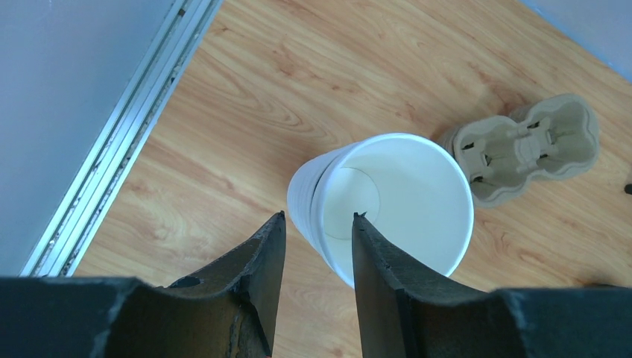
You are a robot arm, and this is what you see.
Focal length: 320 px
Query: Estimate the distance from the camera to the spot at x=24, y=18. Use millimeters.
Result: 242
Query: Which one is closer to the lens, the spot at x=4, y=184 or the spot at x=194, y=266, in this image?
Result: spot at x=4, y=184
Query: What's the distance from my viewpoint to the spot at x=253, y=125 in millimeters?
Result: 414
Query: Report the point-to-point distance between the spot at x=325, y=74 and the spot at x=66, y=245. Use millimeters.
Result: 397
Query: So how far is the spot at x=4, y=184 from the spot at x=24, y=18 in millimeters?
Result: 165
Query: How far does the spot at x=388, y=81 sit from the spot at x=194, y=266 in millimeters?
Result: 357
